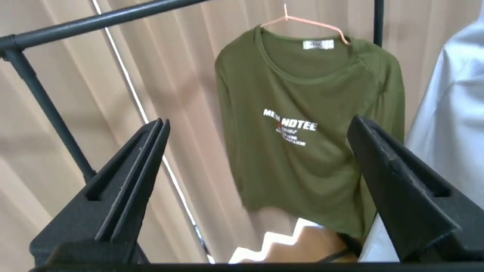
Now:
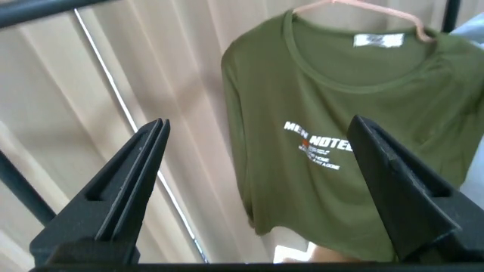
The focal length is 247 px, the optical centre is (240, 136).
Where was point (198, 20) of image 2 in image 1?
[196, 32]
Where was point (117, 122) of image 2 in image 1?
[131, 111]
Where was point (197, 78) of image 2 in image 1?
[194, 77]
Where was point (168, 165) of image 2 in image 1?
[170, 150]
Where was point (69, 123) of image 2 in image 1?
[93, 111]
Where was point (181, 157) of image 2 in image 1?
[181, 144]
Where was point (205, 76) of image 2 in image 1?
[201, 76]
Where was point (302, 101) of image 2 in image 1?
[271, 91]
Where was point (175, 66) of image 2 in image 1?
[177, 67]
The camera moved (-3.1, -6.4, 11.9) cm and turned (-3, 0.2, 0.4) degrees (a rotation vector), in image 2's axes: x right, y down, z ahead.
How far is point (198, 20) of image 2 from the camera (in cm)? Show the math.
In image 1: (196, 32)
Lens distortion: small
With the camera's turn undone = (196, 32) rotated by (3, -0.2, -0.4) degrees = (193, 17)
Parallax in x = 193 − 198 = -5 px, too small to triangulate
Depth by eye ≈ 45.8 cm
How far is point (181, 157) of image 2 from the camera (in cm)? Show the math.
In image 1: (181, 144)
Lens distortion: small
With the camera's turn undone = (181, 144) rotated by (3, -0.2, -0.4) degrees = (180, 131)
Parallax in y = 131 − 157 = -26 px
Pixels from centre = 131 − 136 = -5 px
Depth = (focal length × move down − pixels from centre × move ahead) / parallax = (247 × (-6.4) − (-5) × 11.9) / (-26) = (-1580.8 − (-59.5)) / (-26) = -1521.3 / (-26) = 58.5 cm
